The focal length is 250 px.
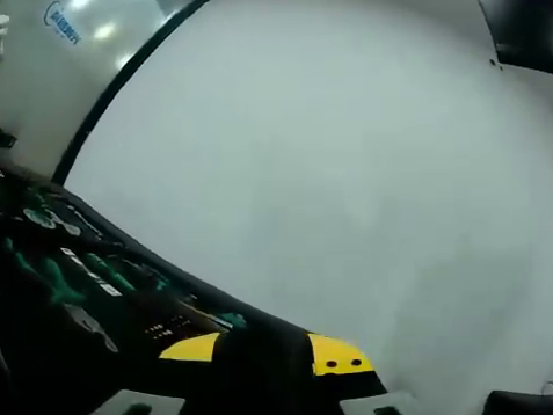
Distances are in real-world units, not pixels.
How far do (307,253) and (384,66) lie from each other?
0.75 meters

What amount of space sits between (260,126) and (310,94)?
0.668 feet

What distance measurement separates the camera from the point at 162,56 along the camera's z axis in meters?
0.89

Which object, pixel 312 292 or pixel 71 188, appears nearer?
pixel 312 292

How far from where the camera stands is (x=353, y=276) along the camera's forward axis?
23.48 inches

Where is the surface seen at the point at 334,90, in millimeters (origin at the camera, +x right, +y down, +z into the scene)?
(195, -391, 739)

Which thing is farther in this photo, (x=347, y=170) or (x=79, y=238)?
(x=347, y=170)

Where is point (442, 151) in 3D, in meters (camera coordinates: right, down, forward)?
(0.540, -0.191, 0.652)

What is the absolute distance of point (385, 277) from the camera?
0.58 meters

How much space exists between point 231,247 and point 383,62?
870 mm

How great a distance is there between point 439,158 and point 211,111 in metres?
0.76

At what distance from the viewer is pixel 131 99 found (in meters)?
0.84

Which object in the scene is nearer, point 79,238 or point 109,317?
point 109,317

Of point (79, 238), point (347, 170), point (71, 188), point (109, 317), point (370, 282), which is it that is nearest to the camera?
point (109, 317)

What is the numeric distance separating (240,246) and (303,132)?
37.8 centimetres

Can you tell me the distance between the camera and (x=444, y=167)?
0.64 meters

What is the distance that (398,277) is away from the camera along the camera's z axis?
581mm

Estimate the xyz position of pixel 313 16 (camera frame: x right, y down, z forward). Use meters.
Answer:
(0.179, -0.883, 0.867)

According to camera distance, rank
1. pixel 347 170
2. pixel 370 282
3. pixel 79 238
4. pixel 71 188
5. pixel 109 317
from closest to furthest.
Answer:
1. pixel 109 317
2. pixel 79 238
3. pixel 370 282
4. pixel 347 170
5. pixel 71 188

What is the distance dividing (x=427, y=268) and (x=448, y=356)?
0.983 feet

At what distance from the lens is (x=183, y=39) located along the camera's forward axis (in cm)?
90.7

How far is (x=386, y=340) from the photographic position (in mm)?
541

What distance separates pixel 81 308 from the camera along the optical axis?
126mm
